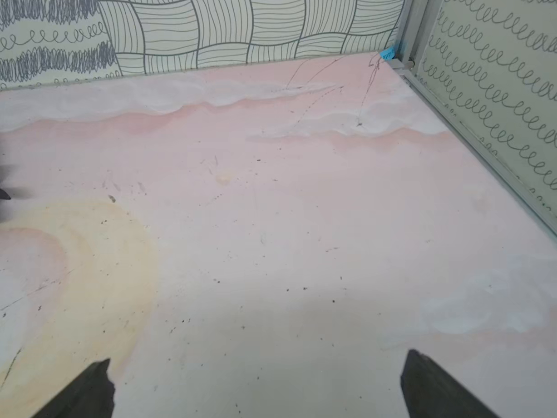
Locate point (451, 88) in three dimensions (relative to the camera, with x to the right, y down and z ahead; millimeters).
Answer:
(220, -145, 407)

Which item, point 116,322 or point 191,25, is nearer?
point 116,322

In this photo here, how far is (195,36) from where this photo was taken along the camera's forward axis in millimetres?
373

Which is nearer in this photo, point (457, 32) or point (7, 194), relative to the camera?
point (7, 194)

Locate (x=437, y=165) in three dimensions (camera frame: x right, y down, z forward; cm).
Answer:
(13.5, -3.5, 27.3)

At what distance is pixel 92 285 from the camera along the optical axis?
0.616 feet

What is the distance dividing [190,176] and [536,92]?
0.328 metres

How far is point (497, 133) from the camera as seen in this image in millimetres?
352

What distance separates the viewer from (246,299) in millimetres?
188

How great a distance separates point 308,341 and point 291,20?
1.199ft

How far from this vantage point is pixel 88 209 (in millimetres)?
225

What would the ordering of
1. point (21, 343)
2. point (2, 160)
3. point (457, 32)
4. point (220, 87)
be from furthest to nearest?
1. point (457, 32)
2. point (220, 87)
3. point (2, 160)
4. point (21, 343)

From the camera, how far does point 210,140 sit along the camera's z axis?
28.4cm

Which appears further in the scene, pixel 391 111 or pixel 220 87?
pixel 220 87

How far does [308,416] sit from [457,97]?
0.394 meters

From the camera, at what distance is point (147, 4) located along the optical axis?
335 millimetres

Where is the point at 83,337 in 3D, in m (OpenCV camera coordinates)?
(-0.112, 0.068, 0.168)

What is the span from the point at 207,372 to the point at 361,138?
0.741 ft

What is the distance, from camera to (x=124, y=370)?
0.523 ft

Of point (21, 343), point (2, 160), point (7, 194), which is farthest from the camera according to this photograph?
point (2, 160)

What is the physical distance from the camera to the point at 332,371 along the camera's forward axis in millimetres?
166

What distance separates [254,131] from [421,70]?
0.964 feet

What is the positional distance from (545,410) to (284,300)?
13.6 cm
